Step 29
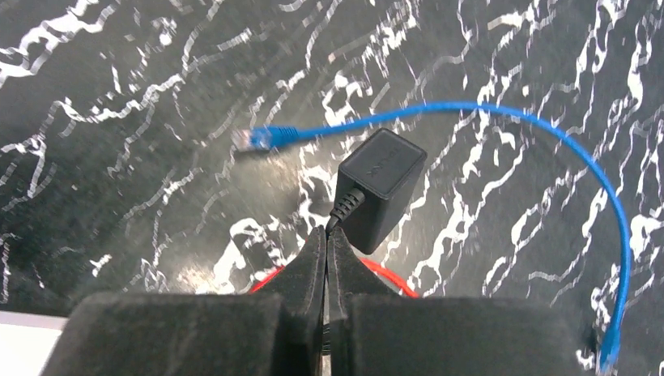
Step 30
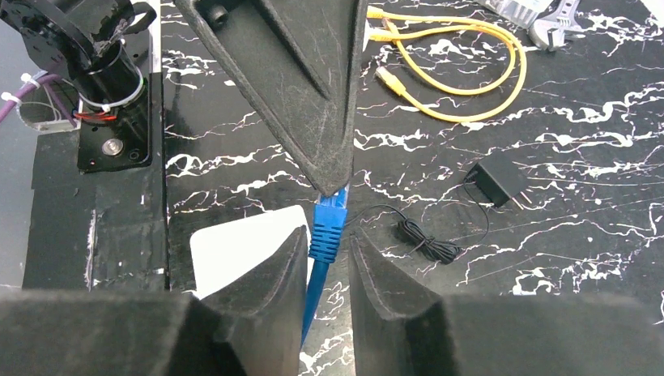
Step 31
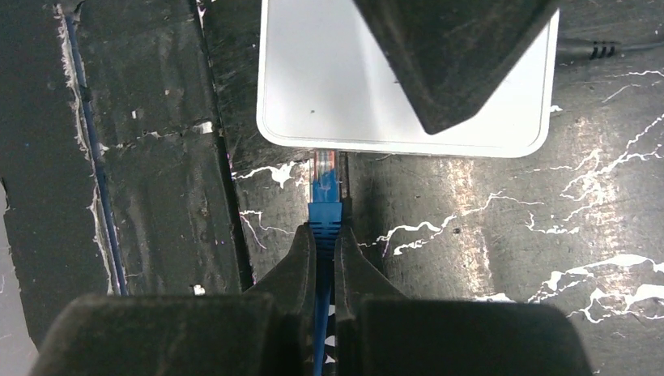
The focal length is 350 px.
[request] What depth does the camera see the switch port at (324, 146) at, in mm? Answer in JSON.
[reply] {"answer_mm": 129}
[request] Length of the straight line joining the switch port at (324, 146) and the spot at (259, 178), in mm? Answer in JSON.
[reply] {"answer_mm": 42}
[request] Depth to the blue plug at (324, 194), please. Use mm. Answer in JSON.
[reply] {"answer_mm": 138}
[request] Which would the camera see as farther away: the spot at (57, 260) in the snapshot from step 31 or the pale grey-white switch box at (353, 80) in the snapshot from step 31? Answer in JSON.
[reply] {"answer": "spot at (57, 260) in the snapshot from step 31"}
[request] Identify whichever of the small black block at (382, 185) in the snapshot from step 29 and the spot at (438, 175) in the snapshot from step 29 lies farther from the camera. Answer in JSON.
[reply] {"answer": "spot at (438, 175) in the snapshot from step 29"}
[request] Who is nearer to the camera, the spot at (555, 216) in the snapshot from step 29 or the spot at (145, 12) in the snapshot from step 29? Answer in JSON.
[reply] {"answer": "spot at (145, 12) in the snapshot from step 29"}
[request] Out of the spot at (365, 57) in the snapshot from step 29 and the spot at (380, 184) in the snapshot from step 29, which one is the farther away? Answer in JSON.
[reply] {"answer": "spot at (365, 57) in the snapshot from step 29"}
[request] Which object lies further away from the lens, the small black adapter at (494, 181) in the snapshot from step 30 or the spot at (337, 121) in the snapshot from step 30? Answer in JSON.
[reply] {"answer": "small black adapter at (494, 181) in the snapshot from step 30"}
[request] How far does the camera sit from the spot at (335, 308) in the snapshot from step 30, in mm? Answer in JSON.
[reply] {"answer_mm": 312}
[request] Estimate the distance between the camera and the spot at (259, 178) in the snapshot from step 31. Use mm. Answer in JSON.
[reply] {"answer_mm": 157}
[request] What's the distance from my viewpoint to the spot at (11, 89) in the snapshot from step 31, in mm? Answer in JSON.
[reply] {"answer_mm": 171}
